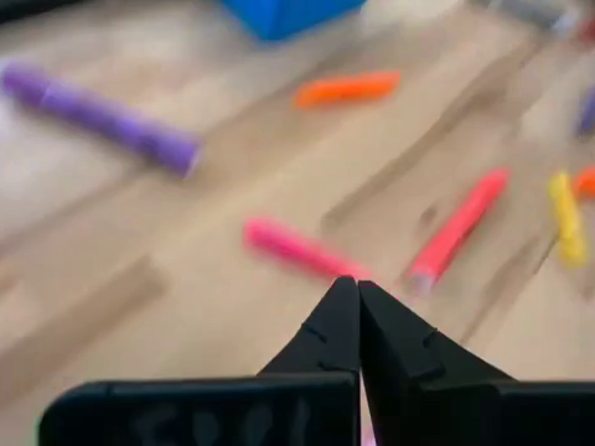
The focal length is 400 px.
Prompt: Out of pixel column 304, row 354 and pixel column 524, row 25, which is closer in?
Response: pixel column 304, row 354

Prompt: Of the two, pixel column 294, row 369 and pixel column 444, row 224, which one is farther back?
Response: pixel column 444, row 224

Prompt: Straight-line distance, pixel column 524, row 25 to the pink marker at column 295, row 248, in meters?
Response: 0.385

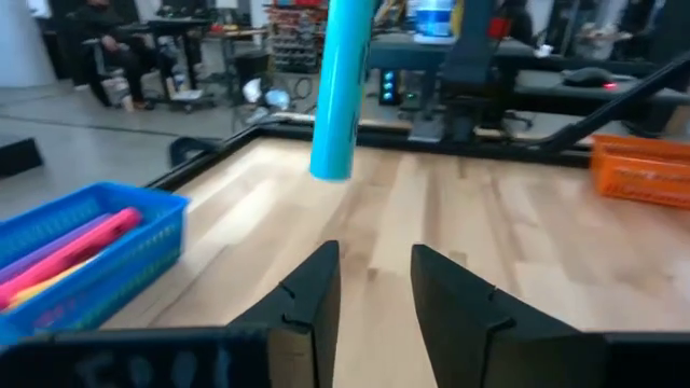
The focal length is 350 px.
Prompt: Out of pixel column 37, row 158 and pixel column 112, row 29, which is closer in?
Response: pixel column 37, row 158

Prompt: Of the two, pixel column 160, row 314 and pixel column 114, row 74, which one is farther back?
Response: pixel column 114, row 74

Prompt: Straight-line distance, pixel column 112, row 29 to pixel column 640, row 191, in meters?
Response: 4.633

